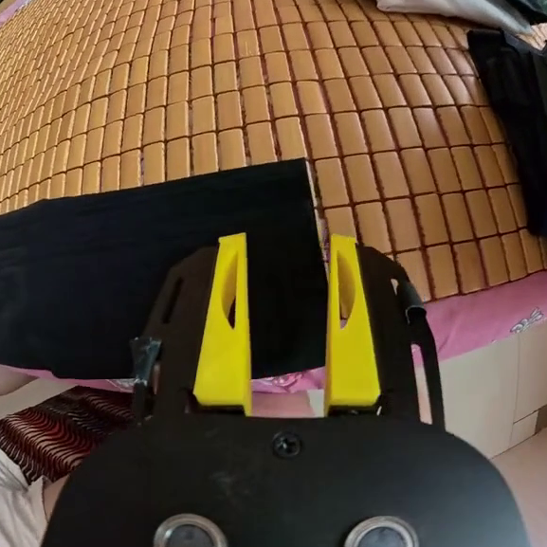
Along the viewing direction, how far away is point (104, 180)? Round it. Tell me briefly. 0.19m, roughly.
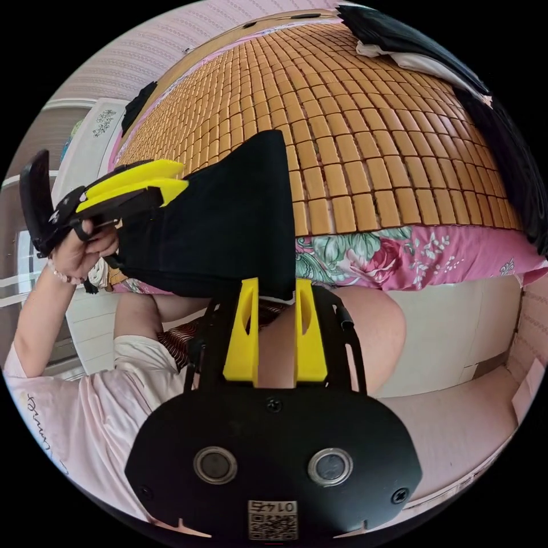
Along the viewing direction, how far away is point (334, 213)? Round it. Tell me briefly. 0.14m, roughly.
